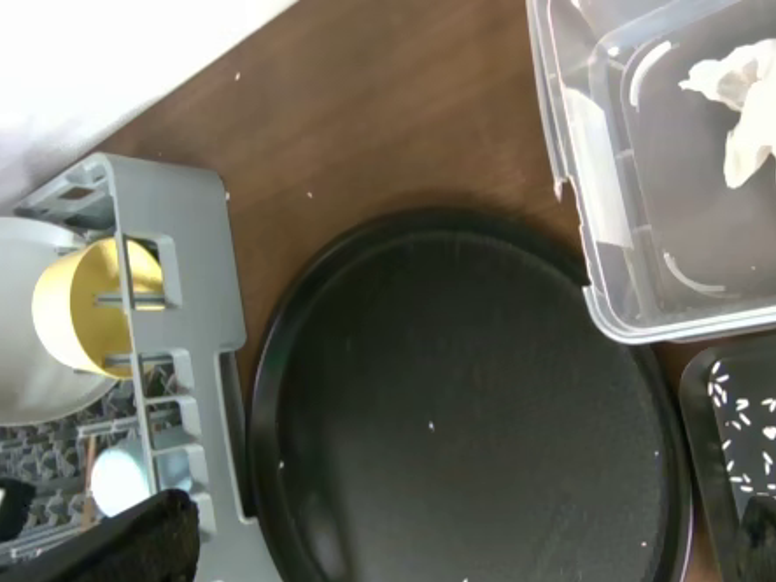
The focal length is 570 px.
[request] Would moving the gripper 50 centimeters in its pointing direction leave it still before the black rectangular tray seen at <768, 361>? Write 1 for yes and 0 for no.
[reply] 0
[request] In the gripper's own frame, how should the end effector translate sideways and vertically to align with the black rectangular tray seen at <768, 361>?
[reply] 16.4 centimeters to the right; 8.0 centimeters down
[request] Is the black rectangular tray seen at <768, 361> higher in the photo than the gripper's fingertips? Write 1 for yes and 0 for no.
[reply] 1
